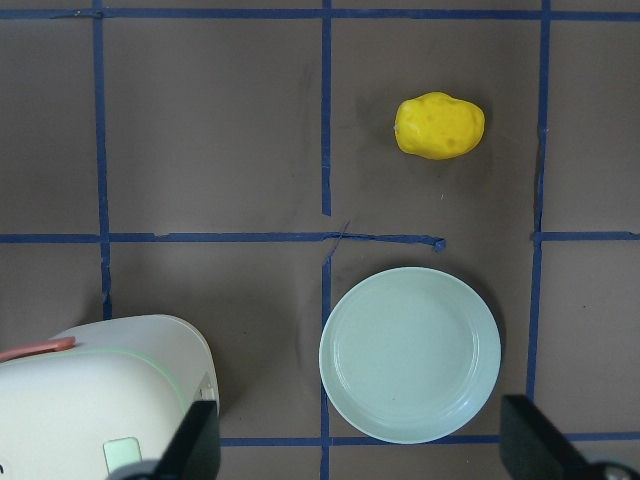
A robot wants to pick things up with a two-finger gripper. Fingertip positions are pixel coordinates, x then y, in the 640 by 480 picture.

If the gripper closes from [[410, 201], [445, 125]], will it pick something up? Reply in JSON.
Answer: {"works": false, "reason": "finger_hits_object"}

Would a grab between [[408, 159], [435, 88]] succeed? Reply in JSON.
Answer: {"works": true}

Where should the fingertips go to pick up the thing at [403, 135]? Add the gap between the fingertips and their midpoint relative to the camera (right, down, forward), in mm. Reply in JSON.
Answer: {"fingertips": [[423, 168], [448, 87]], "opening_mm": 87, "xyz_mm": [116, -114, 487]}

